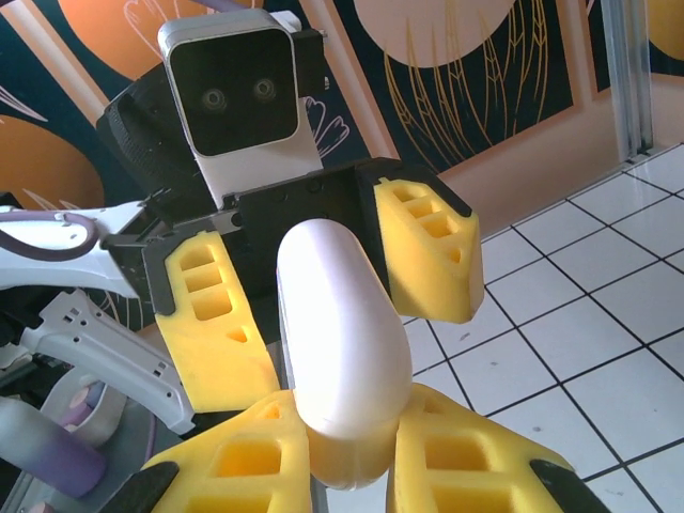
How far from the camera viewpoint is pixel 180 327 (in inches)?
4.47

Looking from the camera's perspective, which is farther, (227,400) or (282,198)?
(282,198)

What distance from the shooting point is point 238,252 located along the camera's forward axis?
6.33 inches

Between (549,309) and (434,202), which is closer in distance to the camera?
(434,202)

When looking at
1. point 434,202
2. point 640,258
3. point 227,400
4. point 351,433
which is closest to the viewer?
point 351,433

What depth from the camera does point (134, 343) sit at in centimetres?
44.8

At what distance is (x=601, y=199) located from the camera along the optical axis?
0.67 m

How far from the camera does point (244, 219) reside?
16.3 centimetres

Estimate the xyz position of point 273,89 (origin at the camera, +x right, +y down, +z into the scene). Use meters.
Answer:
(-0.024, -0.061, 0.150)

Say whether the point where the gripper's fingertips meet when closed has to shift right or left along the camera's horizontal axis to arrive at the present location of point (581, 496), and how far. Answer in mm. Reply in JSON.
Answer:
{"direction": "right", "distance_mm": 29}

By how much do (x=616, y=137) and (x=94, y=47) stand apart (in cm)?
85.9

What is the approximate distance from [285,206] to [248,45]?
0.06 meters

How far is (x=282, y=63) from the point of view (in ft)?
0.48

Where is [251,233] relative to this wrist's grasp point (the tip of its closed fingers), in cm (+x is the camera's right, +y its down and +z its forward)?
(-3.7, -4.5, 7.1)

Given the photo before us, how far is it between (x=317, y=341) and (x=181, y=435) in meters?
0.47

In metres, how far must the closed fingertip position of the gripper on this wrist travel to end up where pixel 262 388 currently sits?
0.03

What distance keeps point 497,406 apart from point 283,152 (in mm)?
424

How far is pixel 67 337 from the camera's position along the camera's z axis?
0.41 m

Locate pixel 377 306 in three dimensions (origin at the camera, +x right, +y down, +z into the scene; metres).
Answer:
(0.007, 0.009, 0.081)

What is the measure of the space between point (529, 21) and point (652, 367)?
1.716 feet

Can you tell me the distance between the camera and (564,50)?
672 millimetres

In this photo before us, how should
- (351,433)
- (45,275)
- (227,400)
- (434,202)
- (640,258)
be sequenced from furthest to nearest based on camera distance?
1. (640,258)
2. (45,275)
3. (434,202)
4. (227,400)
5. (351,433)

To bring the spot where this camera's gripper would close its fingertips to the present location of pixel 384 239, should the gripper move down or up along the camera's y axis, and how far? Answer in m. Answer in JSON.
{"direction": "up", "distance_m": 0.042}

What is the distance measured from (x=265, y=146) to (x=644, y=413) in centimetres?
44.9

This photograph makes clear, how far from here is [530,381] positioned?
0.49 m

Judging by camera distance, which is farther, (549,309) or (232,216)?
(549,309)

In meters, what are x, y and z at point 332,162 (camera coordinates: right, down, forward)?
(-0.015, -0.163, 0.703)
